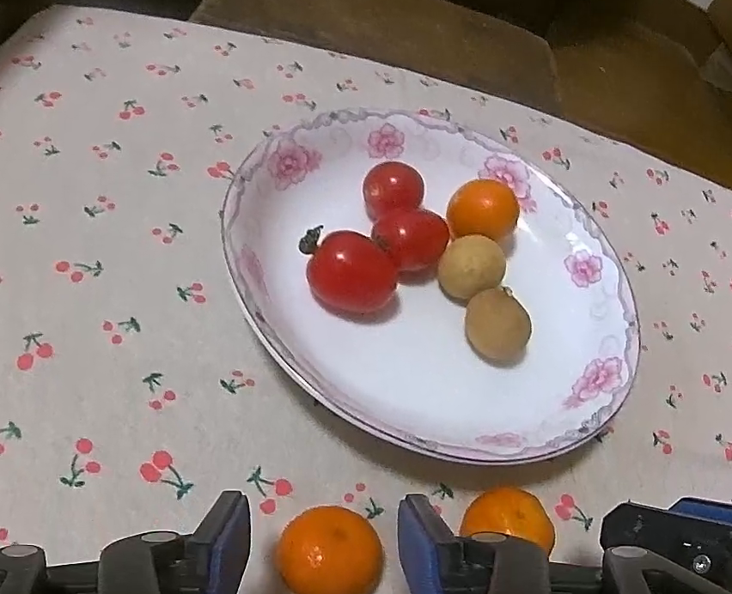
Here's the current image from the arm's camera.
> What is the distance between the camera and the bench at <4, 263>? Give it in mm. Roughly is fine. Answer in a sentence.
I'd say 232 mm.
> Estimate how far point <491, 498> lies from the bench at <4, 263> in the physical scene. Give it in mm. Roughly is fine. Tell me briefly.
Around 210 mm.
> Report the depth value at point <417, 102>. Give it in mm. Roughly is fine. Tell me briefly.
About 372 mm from the camera.
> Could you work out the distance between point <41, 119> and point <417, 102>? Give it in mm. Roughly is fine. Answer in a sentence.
The distance is about 212 mm.
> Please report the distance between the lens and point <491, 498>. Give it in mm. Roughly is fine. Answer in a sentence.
Point <491, 498> sits about 214 mm away.
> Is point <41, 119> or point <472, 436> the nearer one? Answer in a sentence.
That would be point <472, 436>.
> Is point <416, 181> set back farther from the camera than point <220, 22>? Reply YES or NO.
NO
